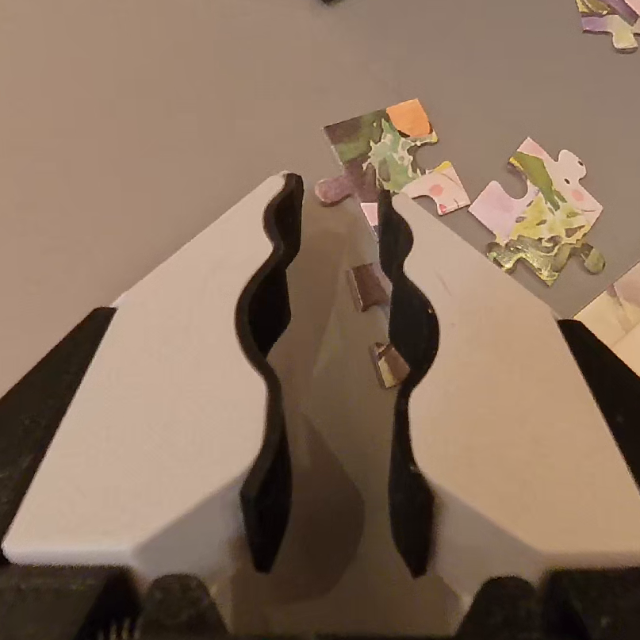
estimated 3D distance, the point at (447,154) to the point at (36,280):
0.11 meters
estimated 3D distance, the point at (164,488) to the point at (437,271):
0.05 meters
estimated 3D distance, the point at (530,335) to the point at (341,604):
0.08 meters
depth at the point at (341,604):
0.15 meters
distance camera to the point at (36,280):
0.14 meters
